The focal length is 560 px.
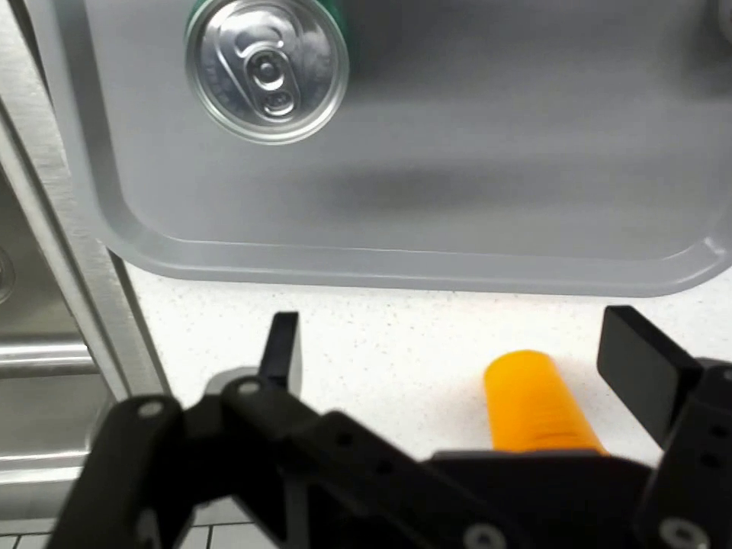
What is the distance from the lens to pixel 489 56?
290 millimetres

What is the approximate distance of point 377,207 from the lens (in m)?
0.345

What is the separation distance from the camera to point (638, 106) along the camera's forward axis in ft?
1.030

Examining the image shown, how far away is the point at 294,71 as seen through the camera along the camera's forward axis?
0.186m

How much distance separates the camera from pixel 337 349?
0.429 metres

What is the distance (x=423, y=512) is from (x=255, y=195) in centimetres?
28.1

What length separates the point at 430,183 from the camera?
336mm

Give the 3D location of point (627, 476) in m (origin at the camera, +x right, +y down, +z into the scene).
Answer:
(0.042, 0.032, 0.091)

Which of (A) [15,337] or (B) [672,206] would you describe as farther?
(A) [15,337]

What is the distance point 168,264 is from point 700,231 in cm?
34.6

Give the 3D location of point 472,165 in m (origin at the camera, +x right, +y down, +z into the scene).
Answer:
(0.063, -0.065, 0.331)

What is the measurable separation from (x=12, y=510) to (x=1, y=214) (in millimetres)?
330

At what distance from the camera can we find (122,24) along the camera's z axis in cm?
26.7

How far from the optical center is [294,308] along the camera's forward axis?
397 millimetres

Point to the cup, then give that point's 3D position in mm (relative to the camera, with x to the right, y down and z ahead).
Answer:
[538, 403], at (119, 89, 389)

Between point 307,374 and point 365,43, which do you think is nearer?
point 365,43

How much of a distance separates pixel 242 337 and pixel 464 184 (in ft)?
0.648

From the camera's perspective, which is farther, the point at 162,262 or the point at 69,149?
the point at 162,262
